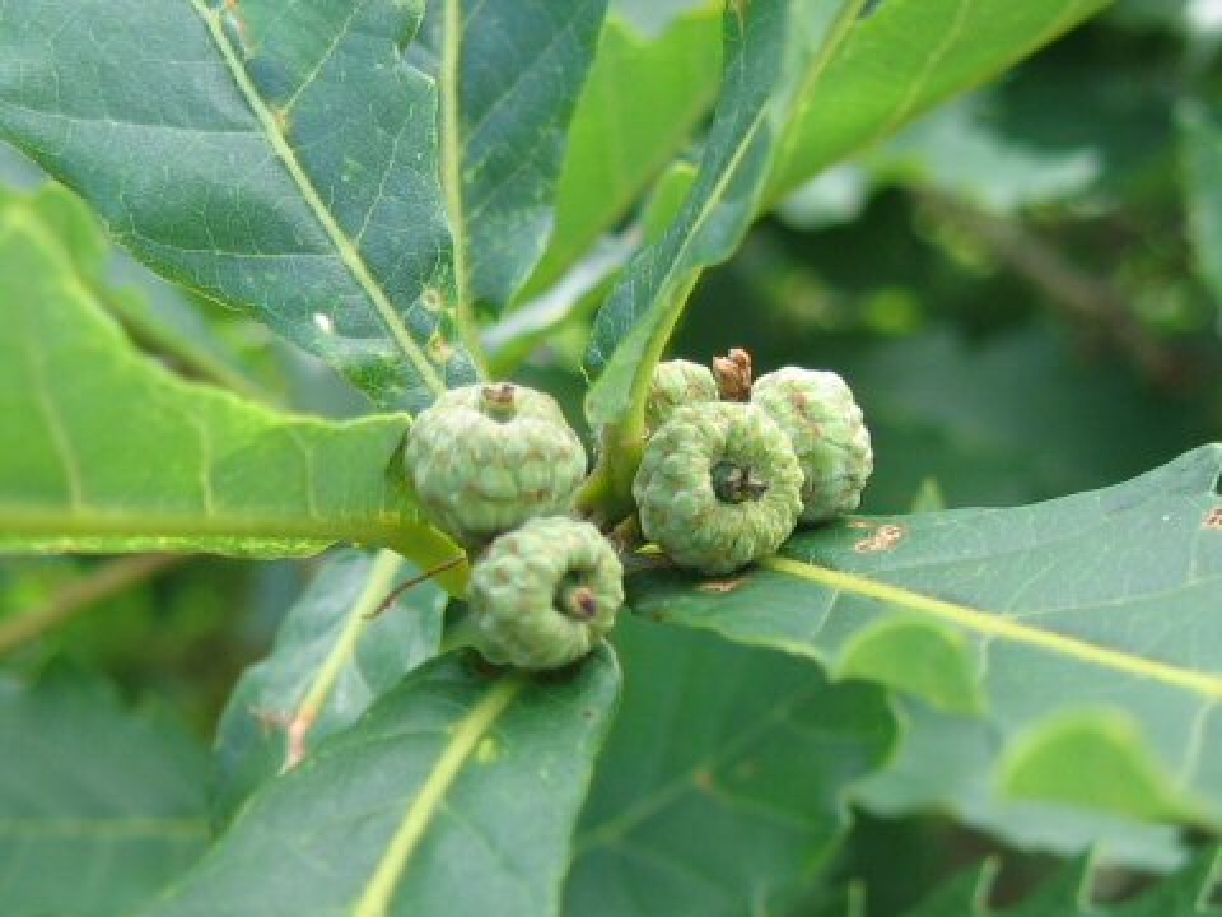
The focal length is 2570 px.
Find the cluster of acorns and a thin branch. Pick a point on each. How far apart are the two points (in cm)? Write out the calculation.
Cluster of acorns: at (681, 490), depth ≈ 17.2 cm
Thin branch: at (1060, 281), depth ≈ 34.2 cm
Difference across the image ≈ 6.1 cm
Depth difference = 34.2 - 17.2 = 17.0 cm
Total distance = √(difference across the image² + depth difference²) = √(6.1² + 17.0²) = 18.1 cm
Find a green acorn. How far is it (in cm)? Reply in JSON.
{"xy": [492, 459], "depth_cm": 16.9}
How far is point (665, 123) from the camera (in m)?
0.252
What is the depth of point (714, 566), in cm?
17.5
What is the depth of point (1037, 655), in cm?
16.2
